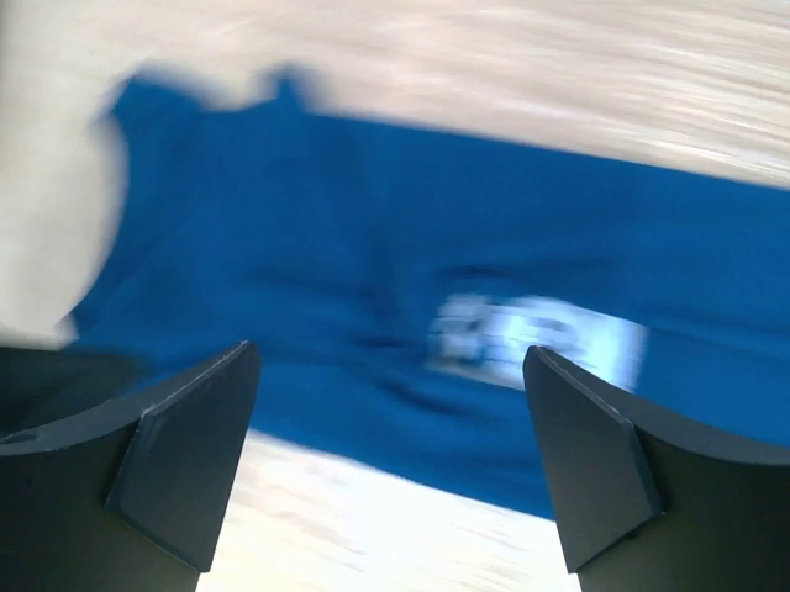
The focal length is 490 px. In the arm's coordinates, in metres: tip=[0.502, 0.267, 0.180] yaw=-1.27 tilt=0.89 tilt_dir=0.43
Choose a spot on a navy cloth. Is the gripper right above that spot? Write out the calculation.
Navy cloth: at (298, 231)
Going straight down, the gripper lands at: (431, 325)
Offset right in the image ≈ -0.084 m
Offset up in the image ≈ 0.059 m
Image right, in the arm's axes = (cos(yaw), sin(yaw)) = (cos(-1.27), sin(-1.27)) = (0.296, -0.955)
Image up, in the arm's axes = (-sin(yaw), cos(yaw)) = (0.955, 0.296)
Move = offset right × image right + offset up × image up = -0.084 × (0.296, -0.955) + 0.059 × (0.955, 0.296) = (0.031, 0.098) m
Target = tip + move = (0.502, 0.267) + (0.031, 0.098) = (0.533, 0.365) m
Length of the move = √(0.031² + 0.098²) = 0.103 m
Lined up (within 0.02 m)? 0.103 ≥ 0.02, so no
